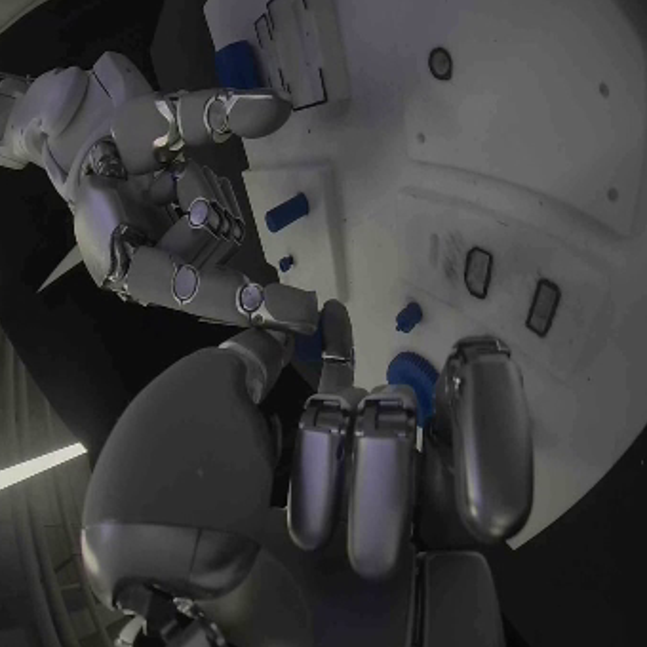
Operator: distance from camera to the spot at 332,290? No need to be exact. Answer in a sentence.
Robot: In this image, the depth of the spot at 332,290 is roughly 25 centimetres.
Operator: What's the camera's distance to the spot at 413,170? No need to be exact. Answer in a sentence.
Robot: The camera depth at the spot at 413,170 is 14 centimetres.
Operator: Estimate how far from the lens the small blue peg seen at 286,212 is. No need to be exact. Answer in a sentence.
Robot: The z-distance from the camera to the small blue peg seen at 286,212 is 21 centimetres.
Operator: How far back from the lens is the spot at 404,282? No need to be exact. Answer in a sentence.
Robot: The spot at 404,282 sits 19 centimetres from the camera.
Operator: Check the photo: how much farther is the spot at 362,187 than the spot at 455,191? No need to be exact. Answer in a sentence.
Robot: Seen from the camera, the spot at 362,187 lies further off than the spot at 455,191 by about 5 centimetres.
